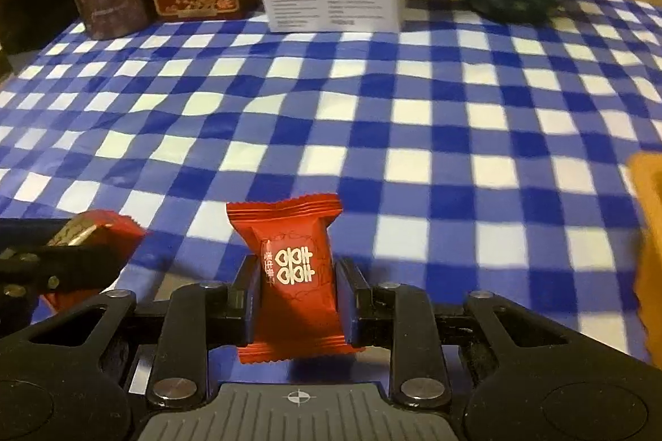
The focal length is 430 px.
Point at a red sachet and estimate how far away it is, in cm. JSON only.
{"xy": [297, 321], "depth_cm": 13.0}
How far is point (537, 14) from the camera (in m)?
0.355
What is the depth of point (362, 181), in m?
0.253
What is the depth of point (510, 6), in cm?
35.5
